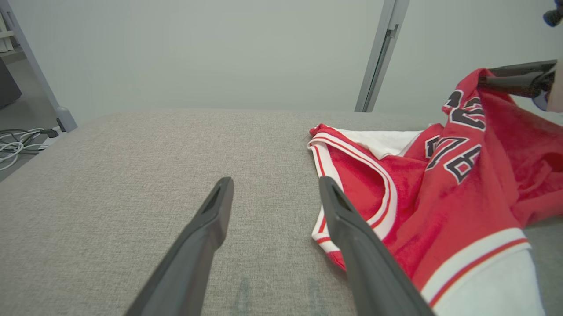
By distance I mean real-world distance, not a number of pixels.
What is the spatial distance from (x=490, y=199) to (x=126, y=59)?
2.578ft

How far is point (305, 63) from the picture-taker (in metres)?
0.614

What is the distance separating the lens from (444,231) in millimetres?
166

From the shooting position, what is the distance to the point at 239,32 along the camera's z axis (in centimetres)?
56.0

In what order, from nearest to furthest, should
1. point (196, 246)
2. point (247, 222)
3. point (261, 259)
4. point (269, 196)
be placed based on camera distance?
point (196, 246), point (261, 259), point (247, 222), point (269, 196)

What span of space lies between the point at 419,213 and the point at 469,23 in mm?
724

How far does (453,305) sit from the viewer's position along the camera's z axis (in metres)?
0.137

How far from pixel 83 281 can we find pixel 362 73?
722 mm

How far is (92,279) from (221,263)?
93 mm

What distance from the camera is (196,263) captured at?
0.217 feet

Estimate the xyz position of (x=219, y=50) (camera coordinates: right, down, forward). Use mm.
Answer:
(-163, -319, 580)

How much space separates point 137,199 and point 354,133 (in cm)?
25.7

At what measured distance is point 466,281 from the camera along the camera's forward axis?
0.142 metres

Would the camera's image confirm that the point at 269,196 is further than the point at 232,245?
Yes

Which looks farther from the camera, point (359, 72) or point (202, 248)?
point (359, 72)

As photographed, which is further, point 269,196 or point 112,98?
point 112,98

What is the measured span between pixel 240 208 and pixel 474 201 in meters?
0.205

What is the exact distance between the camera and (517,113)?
0.230 metres

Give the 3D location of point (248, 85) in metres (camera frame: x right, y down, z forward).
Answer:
(-0.094, -0.246, 0.642)

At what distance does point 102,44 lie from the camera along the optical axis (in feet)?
1.796

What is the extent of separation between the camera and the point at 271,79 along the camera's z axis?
2.084 feet

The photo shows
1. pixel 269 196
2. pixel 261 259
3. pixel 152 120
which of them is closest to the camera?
pixel 261 259

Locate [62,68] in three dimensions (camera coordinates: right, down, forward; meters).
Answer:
(-0.605, -0.278, 0.573)
